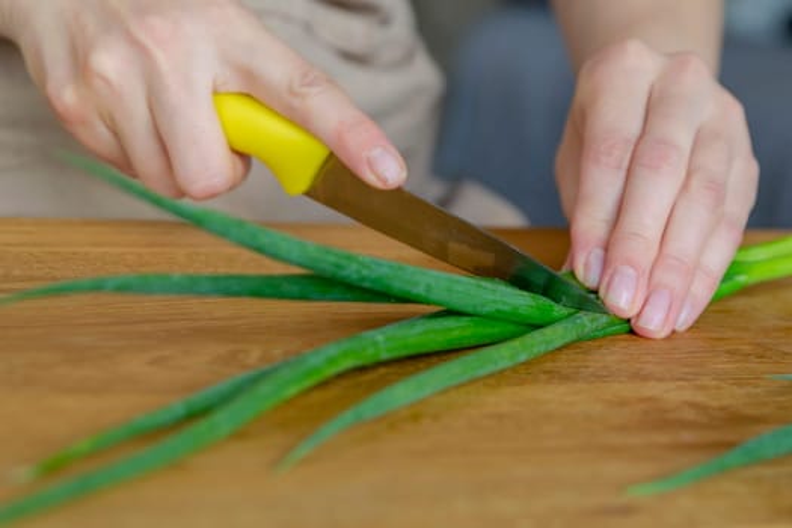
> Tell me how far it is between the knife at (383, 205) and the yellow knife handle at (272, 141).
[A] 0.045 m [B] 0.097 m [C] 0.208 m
A
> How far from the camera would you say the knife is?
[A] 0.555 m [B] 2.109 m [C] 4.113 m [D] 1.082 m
A
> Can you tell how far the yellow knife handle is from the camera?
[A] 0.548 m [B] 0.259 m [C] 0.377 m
A
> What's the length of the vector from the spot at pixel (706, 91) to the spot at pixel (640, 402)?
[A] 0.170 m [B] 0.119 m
A
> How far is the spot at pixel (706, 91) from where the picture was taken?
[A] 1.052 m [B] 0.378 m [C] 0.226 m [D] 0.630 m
D
